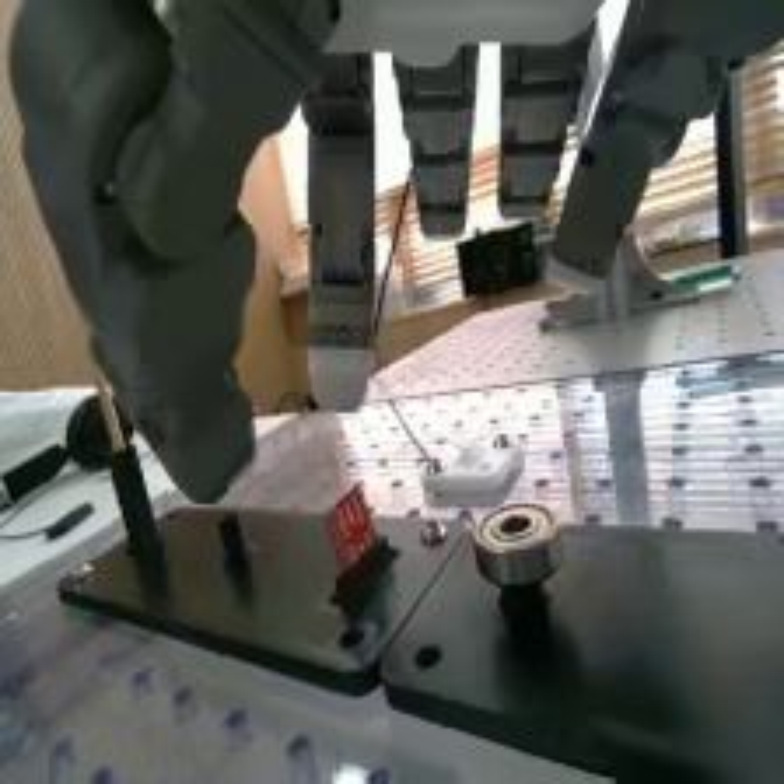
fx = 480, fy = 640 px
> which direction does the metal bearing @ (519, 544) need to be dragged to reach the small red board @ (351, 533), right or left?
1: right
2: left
2
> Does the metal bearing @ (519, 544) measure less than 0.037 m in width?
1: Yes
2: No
1
